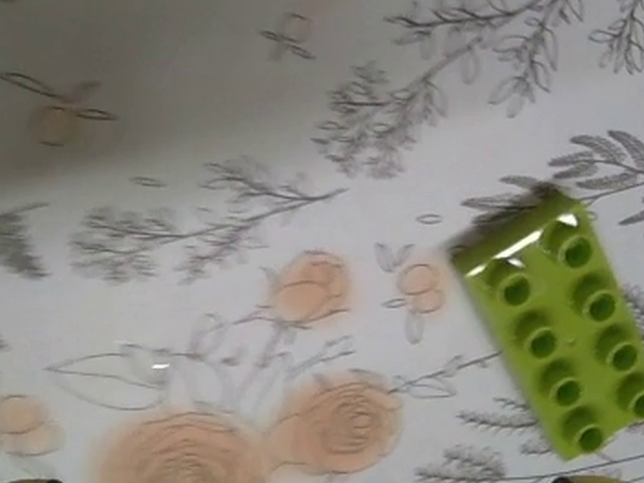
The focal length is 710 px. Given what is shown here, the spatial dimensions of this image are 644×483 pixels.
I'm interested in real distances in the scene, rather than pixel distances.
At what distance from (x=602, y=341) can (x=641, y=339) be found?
0.43 inches

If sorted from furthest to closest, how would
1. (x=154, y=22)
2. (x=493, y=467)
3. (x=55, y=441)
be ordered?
(x=493, y=467) → (x=55, y=441) → (x=154, y=22)

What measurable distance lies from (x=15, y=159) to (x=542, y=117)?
11.4 centimetres

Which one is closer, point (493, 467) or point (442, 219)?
point (442, 219)

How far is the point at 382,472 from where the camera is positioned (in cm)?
18.4

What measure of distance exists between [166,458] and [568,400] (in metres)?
0.098

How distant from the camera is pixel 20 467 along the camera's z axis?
16.2cm

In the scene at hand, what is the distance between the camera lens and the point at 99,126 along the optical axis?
143mm

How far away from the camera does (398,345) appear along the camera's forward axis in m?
0.173

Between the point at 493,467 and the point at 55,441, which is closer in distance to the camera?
the point at 55,441

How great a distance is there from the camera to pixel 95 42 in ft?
0.452

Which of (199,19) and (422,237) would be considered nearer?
(199,19)

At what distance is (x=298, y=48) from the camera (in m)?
0.146

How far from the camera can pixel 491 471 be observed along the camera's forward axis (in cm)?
19.1

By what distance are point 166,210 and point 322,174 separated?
0.034 meters

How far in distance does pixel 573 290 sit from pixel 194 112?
95 mm

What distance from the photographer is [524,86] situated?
160 mm

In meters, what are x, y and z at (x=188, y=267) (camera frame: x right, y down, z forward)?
(-0.029, 0.006, 0.156)

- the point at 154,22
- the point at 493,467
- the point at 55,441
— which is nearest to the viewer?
the point at 154,22

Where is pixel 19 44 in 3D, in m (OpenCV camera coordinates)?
(-0.058, -0.038, 0.135)

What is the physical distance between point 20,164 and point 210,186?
39 mm

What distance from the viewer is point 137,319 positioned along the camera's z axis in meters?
0.157

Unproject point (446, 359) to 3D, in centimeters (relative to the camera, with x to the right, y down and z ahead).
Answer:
(3.1, 2.9, 17.7)
